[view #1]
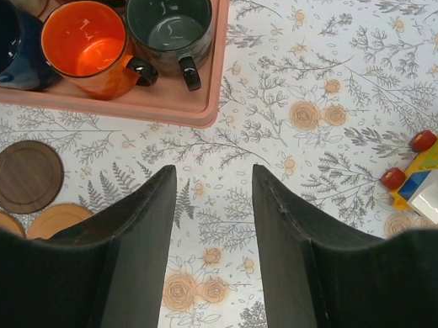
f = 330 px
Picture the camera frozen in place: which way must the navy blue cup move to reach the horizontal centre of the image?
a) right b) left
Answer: a)
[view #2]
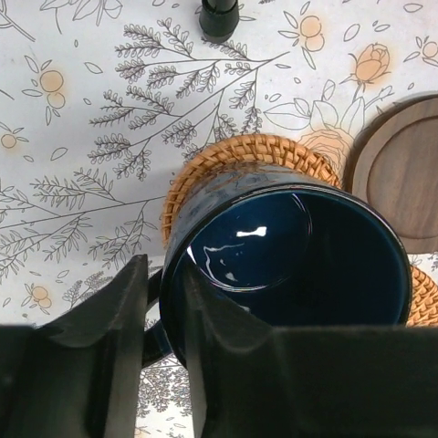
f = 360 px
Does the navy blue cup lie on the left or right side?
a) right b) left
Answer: a)
